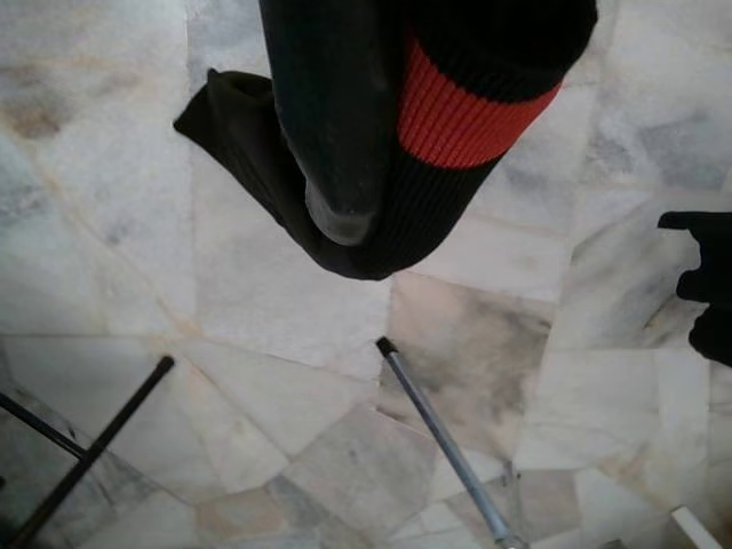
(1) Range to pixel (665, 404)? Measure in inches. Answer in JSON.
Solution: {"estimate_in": 36.1}
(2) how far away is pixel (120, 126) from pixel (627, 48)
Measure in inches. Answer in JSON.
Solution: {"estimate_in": 28.0}
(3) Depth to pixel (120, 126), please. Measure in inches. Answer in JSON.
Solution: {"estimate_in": 24.2}
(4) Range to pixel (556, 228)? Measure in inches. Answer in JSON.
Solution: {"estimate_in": 29.1}
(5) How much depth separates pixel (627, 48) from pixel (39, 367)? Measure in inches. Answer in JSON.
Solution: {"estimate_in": 4.3}
